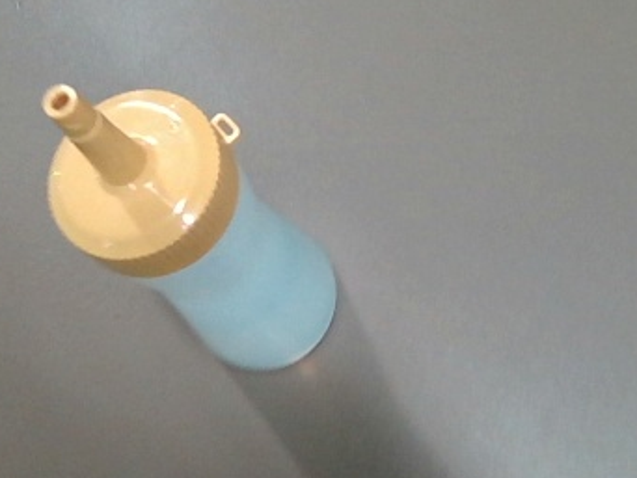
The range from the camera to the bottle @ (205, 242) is 20.5 cm.
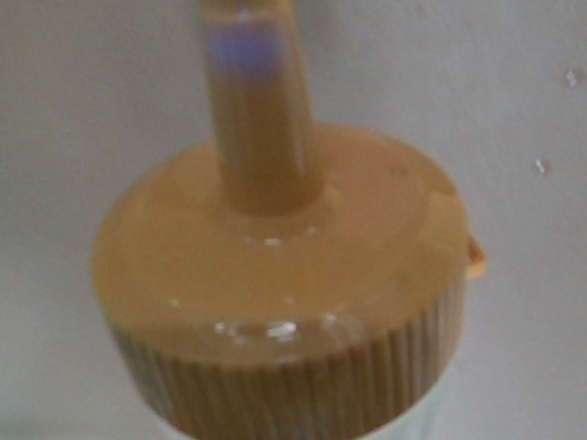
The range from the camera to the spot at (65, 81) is 35.8 cm.
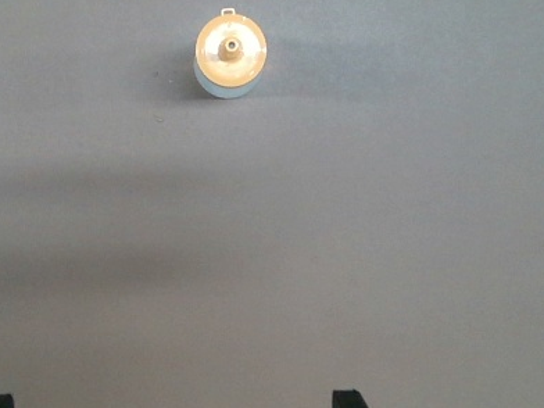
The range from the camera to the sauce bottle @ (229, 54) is 38.3 cm.
